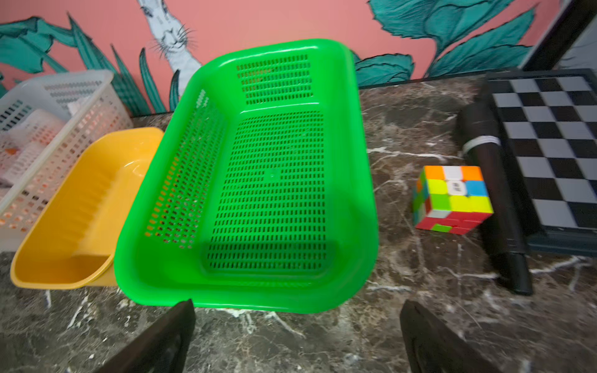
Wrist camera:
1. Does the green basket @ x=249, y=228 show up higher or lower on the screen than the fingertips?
higher
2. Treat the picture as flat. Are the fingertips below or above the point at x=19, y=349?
above
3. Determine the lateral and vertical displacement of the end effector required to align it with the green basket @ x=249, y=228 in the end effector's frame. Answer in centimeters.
left 6.9 centimeters; down 9.3 centimeters
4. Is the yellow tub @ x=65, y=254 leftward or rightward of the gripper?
left
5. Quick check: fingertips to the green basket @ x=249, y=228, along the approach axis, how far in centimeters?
about 18.8 centimeters
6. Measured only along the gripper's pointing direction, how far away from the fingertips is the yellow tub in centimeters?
about 18.3 centimeters
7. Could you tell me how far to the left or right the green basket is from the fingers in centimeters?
left 6.9 centimeters
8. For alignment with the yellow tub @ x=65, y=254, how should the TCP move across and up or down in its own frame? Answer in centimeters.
left 35.9 centimeters; down 13.7 centimeters
